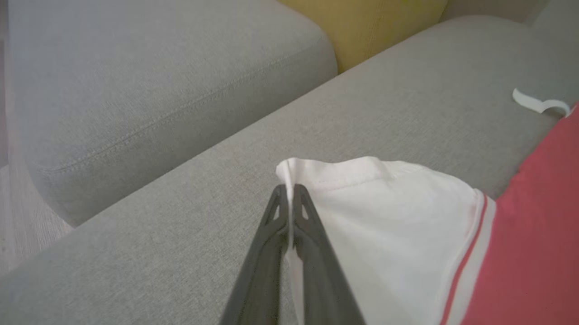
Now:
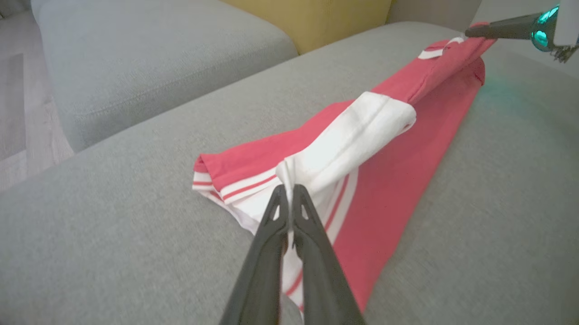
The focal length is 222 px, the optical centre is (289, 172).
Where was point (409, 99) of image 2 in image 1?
out of view
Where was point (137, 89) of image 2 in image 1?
[125, 127]
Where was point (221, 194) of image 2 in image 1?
out of view
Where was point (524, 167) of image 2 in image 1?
out of view
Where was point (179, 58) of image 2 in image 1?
[183, 74]
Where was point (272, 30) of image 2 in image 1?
[304, 24]
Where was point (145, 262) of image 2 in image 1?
out of view
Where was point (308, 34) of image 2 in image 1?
[352, 30]
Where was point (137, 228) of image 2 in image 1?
out of view
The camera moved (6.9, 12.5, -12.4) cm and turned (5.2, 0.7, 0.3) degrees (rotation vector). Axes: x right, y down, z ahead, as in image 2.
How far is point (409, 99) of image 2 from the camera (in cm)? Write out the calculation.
Same point in image 1: out of view, so can't triangulate
Estimated depth ≈ 24.5 cm
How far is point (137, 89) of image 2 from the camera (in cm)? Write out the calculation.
Same point in image 1: (125, 127)
Lens distortion: small
Corrected for the turn = (125, 127) rotated by (-5.2, -0.7, -0.3) degrees = (123, 148)
Shift in y = 148 - 89 = 59 px
Pixels from centre = 148 - 172 = -24 px
Depth = (focal length * move down - pixels from centre * move ahead) / shift = (222 * 12.5 - (-24) * (-12.4)) / 59 = (2775 - 297.6) / 59 = 2477.4 / 59 = 42.0 cm
